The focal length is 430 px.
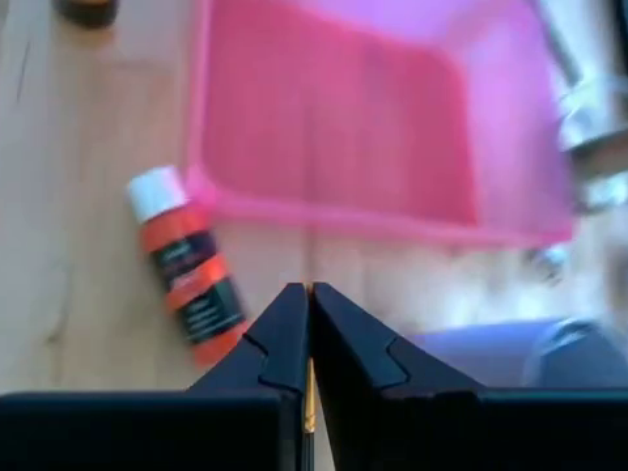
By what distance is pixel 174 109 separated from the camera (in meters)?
0.24

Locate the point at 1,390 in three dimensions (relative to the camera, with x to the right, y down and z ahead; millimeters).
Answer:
(-140, 70, 179)

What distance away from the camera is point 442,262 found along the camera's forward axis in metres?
0.32

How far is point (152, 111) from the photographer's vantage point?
0.24m

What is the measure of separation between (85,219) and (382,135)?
21.1 cm

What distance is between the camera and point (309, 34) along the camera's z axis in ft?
1.00

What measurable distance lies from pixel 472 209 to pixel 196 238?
0.765ft

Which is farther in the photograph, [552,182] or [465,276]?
[465,276]

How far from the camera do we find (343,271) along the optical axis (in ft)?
0.92

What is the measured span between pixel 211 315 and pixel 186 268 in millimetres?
26

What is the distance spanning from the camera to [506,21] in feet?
1.10

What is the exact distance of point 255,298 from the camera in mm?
247

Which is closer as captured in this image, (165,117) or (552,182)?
(165,117)

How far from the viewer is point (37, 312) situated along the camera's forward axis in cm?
19.2

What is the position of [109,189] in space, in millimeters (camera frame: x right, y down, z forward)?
(-109, -25, 219)

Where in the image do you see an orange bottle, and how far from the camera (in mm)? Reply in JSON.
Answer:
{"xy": [189, 280], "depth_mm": 200}

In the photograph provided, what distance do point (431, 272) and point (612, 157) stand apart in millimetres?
209

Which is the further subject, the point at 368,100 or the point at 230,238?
the point at 368,100
